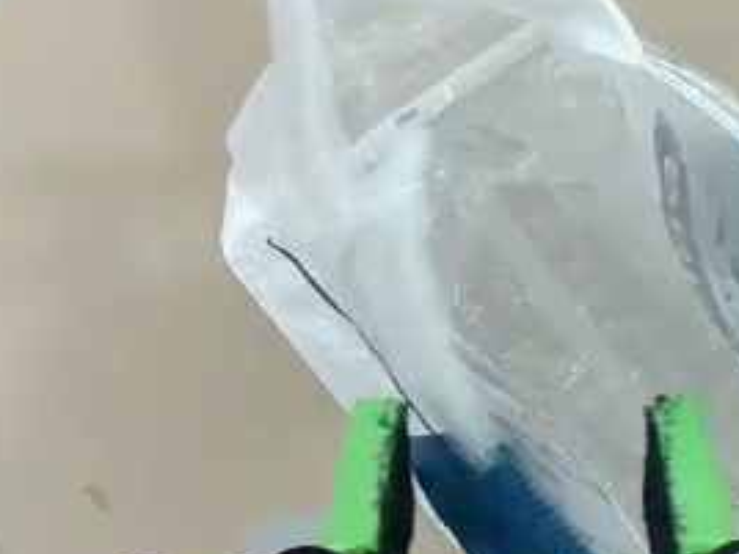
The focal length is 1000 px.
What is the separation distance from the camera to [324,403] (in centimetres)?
40.0

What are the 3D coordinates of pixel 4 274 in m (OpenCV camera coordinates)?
(-0.149, 0.002, 0.391)

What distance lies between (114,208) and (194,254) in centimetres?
3.7

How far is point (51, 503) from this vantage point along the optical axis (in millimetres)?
399

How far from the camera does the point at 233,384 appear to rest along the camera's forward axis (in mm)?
398

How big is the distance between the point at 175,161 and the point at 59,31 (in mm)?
72

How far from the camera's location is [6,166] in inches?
15.27

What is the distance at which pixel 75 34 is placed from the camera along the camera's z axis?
385mm

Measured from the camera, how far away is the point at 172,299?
1.295 ft

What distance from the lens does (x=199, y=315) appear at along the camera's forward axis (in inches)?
15.57

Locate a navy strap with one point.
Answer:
[525,552]

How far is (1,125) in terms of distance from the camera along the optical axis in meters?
0.39

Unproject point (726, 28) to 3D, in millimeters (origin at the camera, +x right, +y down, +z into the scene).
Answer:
(151, -105, 398)
